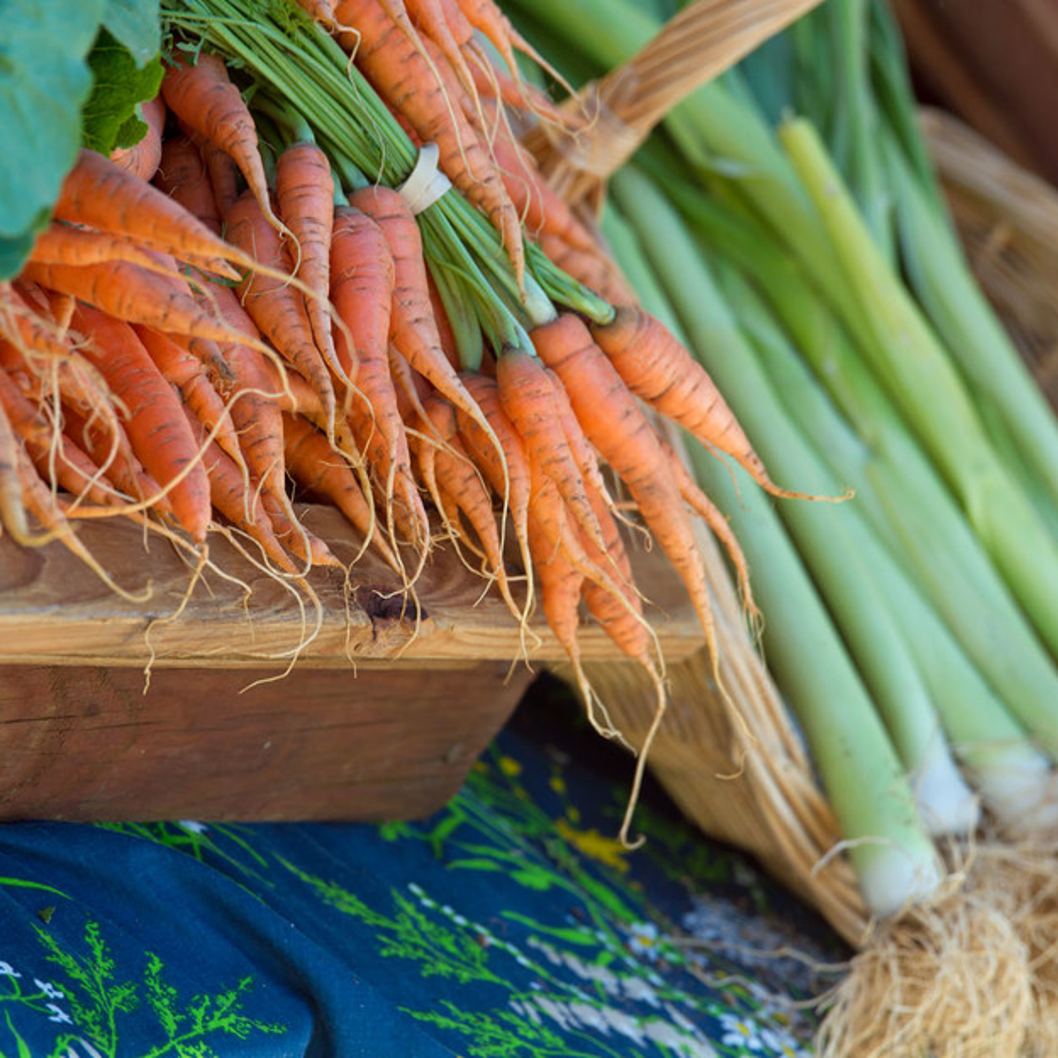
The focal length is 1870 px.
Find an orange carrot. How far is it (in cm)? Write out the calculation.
Location: (626, 446)
Edges: (556, 317), (714, 638)
Size in pixels = √((714 − 556)² + (638 − 317)²) = 358 px
True size ≈ 11.5 cm
Distance = focal length × true size ÷ size in pixels = 1870 × 11.5 ÷ 358 = 60.1 cm
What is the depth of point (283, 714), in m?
0.610
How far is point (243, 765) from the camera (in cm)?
61.8
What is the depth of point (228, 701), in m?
0.587
